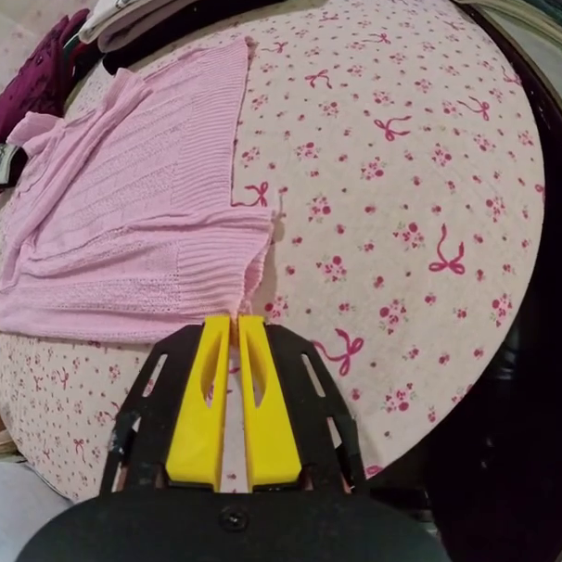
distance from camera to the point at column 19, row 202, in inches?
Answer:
16.3 inches
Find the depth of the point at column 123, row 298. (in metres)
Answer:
0.213 metres
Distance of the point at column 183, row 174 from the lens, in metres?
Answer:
0.237 metres
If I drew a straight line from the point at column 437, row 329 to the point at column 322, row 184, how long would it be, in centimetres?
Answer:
13.1 centimetres
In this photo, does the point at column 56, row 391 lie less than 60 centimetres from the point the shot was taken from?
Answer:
yes
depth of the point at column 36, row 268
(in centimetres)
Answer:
29.2 centimetres
